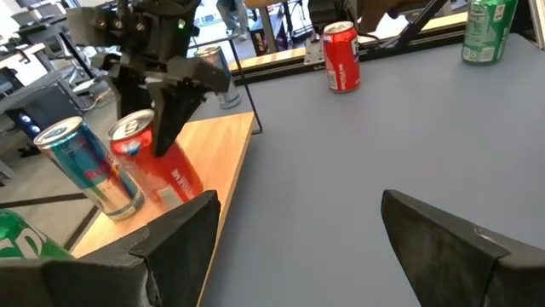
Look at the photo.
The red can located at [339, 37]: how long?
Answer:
About 5.2in.
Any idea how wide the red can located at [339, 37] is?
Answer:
About 2.5in.
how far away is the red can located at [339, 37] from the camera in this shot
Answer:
About 20.1in.
